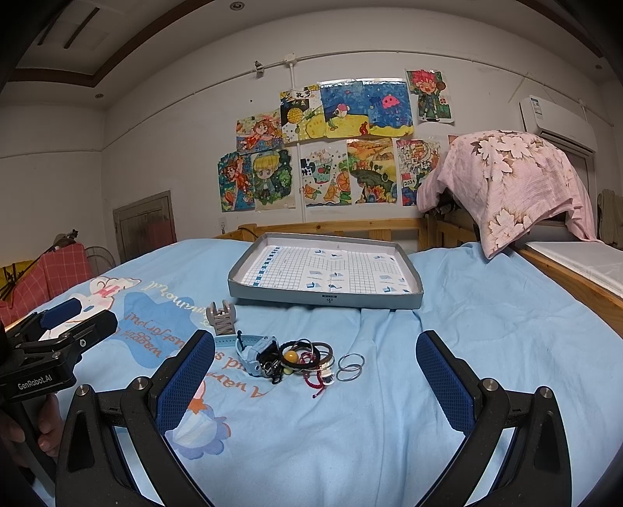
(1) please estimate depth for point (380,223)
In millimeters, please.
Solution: 1229 millimeters
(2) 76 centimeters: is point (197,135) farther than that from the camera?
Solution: Yes
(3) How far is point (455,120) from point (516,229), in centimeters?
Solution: 101.8 centimeters
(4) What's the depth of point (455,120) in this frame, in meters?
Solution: 1.003 meters
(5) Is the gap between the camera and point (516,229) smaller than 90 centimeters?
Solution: Yes
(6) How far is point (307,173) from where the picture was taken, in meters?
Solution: 1.278 meters
